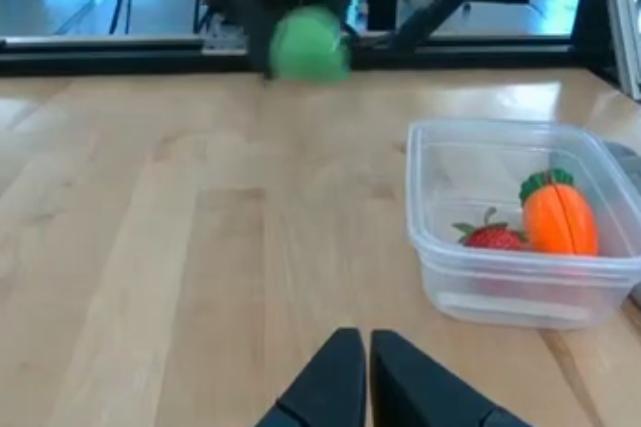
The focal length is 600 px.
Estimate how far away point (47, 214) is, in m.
0.41
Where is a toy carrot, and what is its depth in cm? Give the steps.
Pixel: (560, 219)
Opposite edges: (525, 220), (589, 209)
Apparent size = sqrt((589 - 525)**2 + (220 - 209)**2) = 65 px
Real size ~ 3.5 cm
Distance from the camera = focal length * real size / apparent size = 600 * 3.5 / 65 = 32.3 cm
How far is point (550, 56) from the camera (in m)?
0.69
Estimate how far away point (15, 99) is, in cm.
60.1
